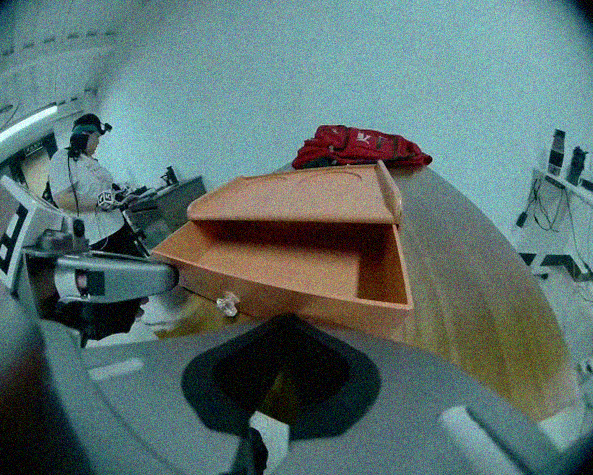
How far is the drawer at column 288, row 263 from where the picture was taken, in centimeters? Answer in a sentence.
The photo places the drawer at column 288, row 263 at a depth of 17.6 cm.

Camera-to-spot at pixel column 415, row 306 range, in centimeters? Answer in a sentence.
The spot at pixel column 415, row 306 is at a depth of 11.6 cm.

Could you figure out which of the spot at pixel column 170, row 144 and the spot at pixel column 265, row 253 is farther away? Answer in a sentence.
Comparing the spot at pixel column 170, row 144 with the spot at pixel column 265, row 253, the object at greater depth is the spot at pixel column 170, row 144.

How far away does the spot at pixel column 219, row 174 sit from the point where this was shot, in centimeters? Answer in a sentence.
In camera coordinates, the spot at pixel column 219, row 174 has a depth of 113.2 cm.

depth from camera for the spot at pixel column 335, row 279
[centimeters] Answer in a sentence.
From the viewpoint of this photo, the spot at pixel column 335, row 279 is 15.0 cm away.

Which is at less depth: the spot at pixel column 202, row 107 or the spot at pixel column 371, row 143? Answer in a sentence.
From the camera's viewpoint, the closer of the spot at pixel column 202, row 107 and the spot at pixel column 371, row 143 is the spot at pixel column 371, row 143.

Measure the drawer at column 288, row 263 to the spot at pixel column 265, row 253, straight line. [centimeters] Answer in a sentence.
A string stretched from the drawer at column 288, row 263 to the spot at pixel column 265, row 253 would measure 3.7 cm.

